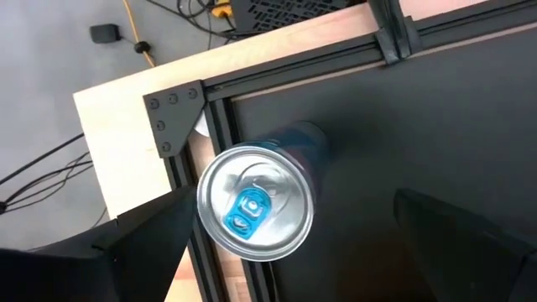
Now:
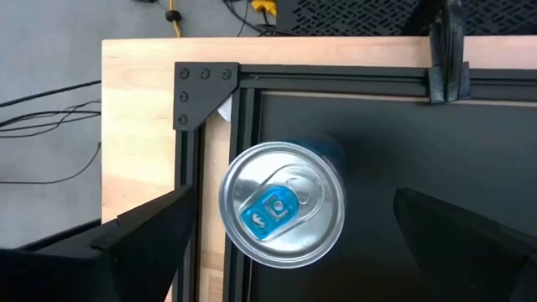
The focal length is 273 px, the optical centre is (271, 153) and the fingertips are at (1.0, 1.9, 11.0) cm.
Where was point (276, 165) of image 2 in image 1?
[241, 168]
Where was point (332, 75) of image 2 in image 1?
[290, 64]
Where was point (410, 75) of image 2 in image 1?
[361, 43]
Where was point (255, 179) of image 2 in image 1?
[227, 185]
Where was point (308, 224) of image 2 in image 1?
[282, 215]
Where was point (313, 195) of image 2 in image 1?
[280, 187]
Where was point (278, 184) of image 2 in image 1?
[247, 185]
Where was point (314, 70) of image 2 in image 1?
[270, 65]
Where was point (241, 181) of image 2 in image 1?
[215, 190]
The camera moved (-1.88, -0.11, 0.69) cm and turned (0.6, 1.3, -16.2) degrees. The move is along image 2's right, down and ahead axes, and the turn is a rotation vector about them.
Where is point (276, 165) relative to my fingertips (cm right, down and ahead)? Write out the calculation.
Same point in image 1: (241, 168)
Lens distortion: small
With the camera's turn undone = (241, 168) rotated by (-0.6, -1.3, 16.2) degrees = (231, 161)
Parallax in x = 231 - 276 = -45 px
Pixels from centre = 231 - 271 = -40 px
Depth = (focal length * move right - pixels from centre * move ahead) / parallax = (273 * (-1.88) - (-40) * 0.69) / (-45) = (-513.24 - (-27.6)) / (-45) = -485.64 / (-45) = 10.8 cm
Right of the camera = (x - centre x) * depth / focal length = (276 - 271) * 10.8 / 273 = 0.2 cm
Down from the camera = (y - centre y) * depth / focal length = (165 - 153) * 10.8 / 273 = 0.5 cm
From the fingertips = (right, down, depth) - fingertips = (0.2, 0.5, 10.8) - (1.0, 1.9, 11.0) = (-0.8, -1.4, -0.2) cm
Would closing now pinch that exact spot? maybe
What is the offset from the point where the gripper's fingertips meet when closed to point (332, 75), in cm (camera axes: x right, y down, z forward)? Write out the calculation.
Same point in image 1: (290, 64)
Lens distortion: small
With the camera's turn undone = (290, 64) rotated by (-0.6, -1.3, 16.2) degrees = (307, 75)
Parallax in x = 307 - 332 = -25 px
Pixels from centre = 307 - 271 = 36 px
Depth = (focal length * move right - pixels from centre * move ahead) / parallax = (273 * (-1.88) - 36 * 0.69) / (-25) = (-513.24 - 24.84) / (-25) = -538.08 / (-25) = 21.5 cm
Right of the camera = (x - centre x) * depth / focal length = (332 - 271) * 21.5 / 273 = 4.8 cm
Down from the camera = (y - centre y) * depth / focal length = (75 - 153) * 21.5 / 273 = -6.1 cm
From the fingertips = (right, down, depth) - fingertips = (4.8, -6.1, 21.5) - (1.0, 1.9, 11.0) = (3.8, -8.0, 10.5) cm
Would closing now pinch that exact spot? no
